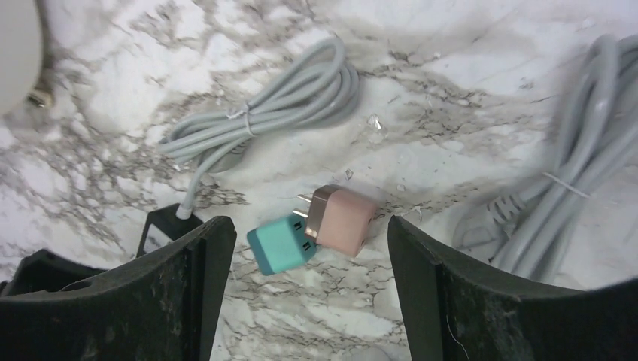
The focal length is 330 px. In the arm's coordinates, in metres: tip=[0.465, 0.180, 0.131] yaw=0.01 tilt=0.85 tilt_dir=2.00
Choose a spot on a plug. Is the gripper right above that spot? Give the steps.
Plug: pixel (339, 214)
Where the gripper would land: (375, 191)
Gap right in the picture ≈ -0.019 m
Gap up in the picture ≈ -0.015 m
Picture right, in the arm's axes = (cos(yaw), sin(yaw)) = (cos(0.01), sin(0.01)) = (1.000, 0.010)
Picture up, in the arm's axes = (-sin(yaw), cos(yaw)) = (-0.010, 1.000)
Move = gap right × picture right + gap up × picture up = -0.019 × (1.000, 0.010) + (-0.015) × (-0.010, 1.000) = (-0.019, -0.015) m
New position = tip + move = (0.465, 0.180) + (-0.019, -0.015) = (0.446, 0.165) m
Length of the move = √((-0.019)² + (-0.015)²) = 0.024 m
Lined up (within 0.02 m)? 0.024 ≥ 0.02, so no
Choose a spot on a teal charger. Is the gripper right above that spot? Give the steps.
Teal charger: pixel (282, 246)
Where the gripper would land: (375, 191)
Gap right in the picture ≈ -0.069 m
Gap up in the picture ≈ -0.045 m
Picture right, in the arm's axes = (cos(yaw), sin(yaw)) = (cos(0.01), sin(0.01)) = (1.000, 0.010)
Picture up, in the arm's axes = (-sin(yaw), cos(yaw)) = (-0.010, 1.000)
Move = gap right × picture right + gap up × picture up = -0.069 × (1.000, 0.010) + (-0.045) × (-0.010, 1.000) = (-0.069, -0.046) m
New position = tip + move = (0.465, 0.180) + (-0.069, -0.046) = (0.396, 0.134) m
Length of the move = √((-0.069)² + (-0.046)²) = 0.083 m
Lined up (within 0.02 m)? 0.083 ≥ 0.02, so no
